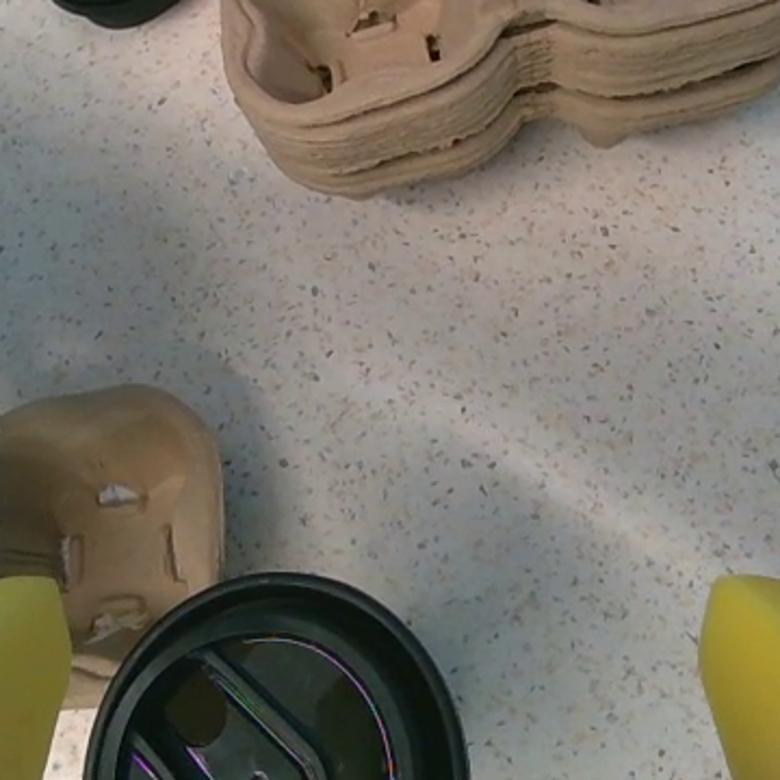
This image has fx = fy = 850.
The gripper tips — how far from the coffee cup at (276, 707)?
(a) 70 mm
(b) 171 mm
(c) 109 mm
(c)
